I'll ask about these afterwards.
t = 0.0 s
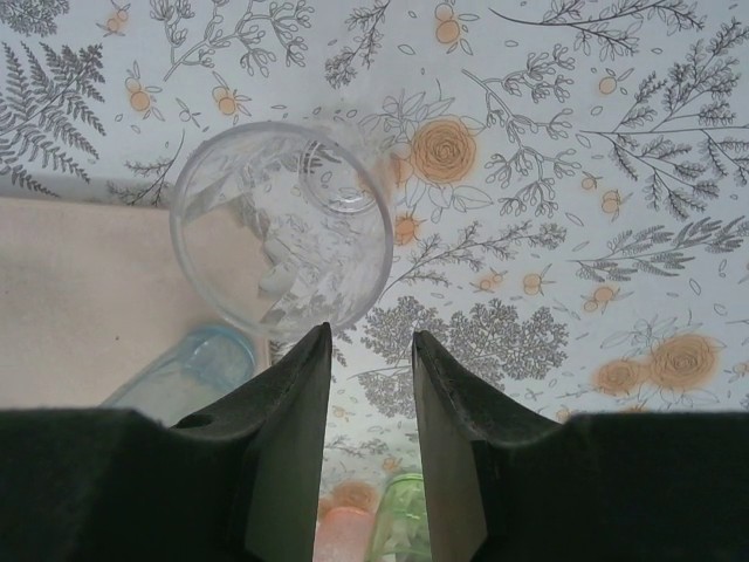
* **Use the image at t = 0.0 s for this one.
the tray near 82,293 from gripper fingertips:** 30.2 cm.
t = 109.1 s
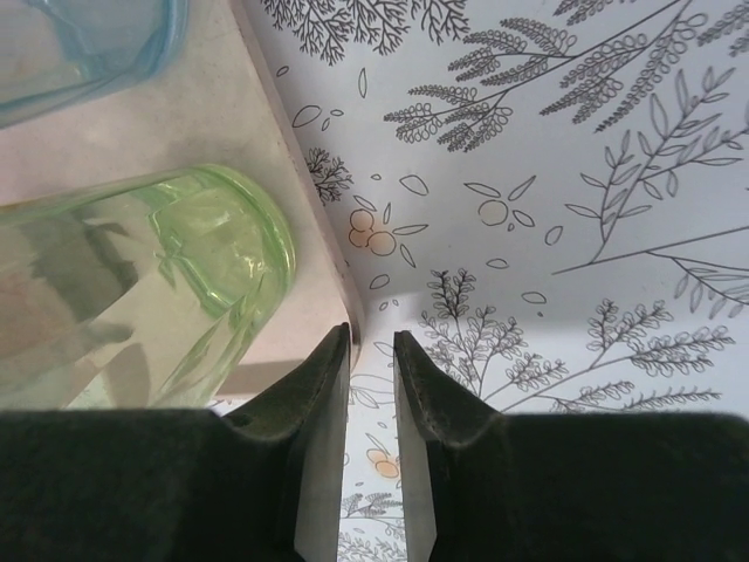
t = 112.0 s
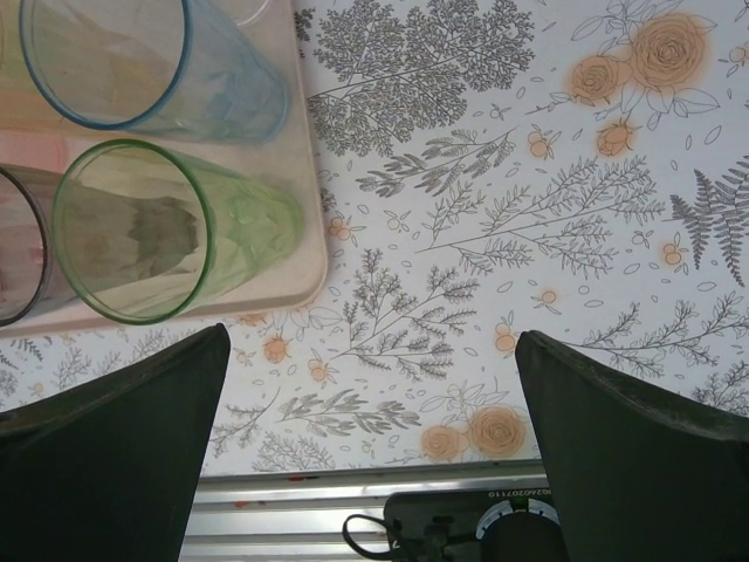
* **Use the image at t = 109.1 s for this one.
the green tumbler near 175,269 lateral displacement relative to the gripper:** Left: 6.6 cm.
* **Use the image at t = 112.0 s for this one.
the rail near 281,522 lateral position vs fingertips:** Left: 7.6 cm.
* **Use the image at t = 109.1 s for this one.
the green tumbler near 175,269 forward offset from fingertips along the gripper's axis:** 2.0 cm.
